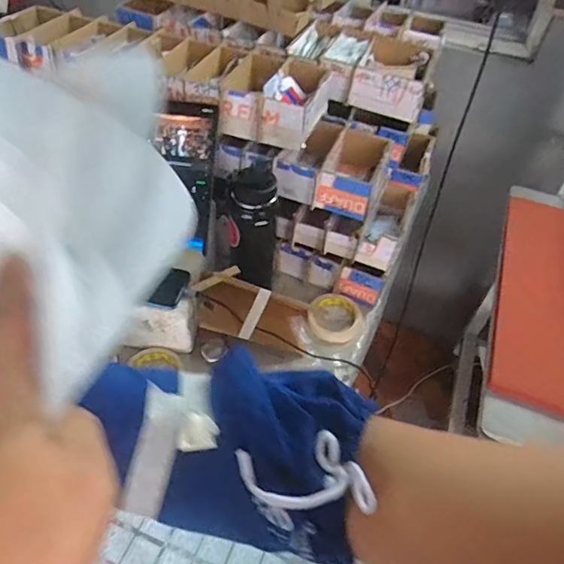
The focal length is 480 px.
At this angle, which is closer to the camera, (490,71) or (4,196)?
(4,196)

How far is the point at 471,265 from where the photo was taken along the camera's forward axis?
1.716 meters

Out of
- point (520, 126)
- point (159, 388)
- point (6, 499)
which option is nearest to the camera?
point (6, 499)

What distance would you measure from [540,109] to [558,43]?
0.509 ft

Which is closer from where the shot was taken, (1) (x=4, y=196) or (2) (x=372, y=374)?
(1) (x=4, y=196)

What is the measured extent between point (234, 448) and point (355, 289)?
26.22 inches

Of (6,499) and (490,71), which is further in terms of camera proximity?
(490,71)

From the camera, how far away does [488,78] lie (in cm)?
128.1

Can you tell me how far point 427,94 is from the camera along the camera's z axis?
40.52 inches

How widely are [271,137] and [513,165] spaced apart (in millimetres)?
847

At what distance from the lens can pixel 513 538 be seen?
0.686 ft

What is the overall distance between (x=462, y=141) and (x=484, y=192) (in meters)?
0.173

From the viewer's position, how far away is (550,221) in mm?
976

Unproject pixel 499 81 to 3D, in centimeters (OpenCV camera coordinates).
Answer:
(56.5, -52.0, 124.1)

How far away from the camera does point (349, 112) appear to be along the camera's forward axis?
939 mm

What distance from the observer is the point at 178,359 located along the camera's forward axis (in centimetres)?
78.7

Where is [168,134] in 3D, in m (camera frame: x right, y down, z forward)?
(-0.189, -0.245, 0.794)

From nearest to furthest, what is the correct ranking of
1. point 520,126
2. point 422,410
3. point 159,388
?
point 159,388 → point 520,126 → point 422,410

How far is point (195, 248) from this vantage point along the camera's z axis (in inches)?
32.54

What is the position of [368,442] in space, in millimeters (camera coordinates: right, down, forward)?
(50, 92, 274)

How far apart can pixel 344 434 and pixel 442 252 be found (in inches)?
62.66

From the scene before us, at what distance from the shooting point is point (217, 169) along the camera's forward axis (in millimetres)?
813

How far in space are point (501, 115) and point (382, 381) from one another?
3.046 feet
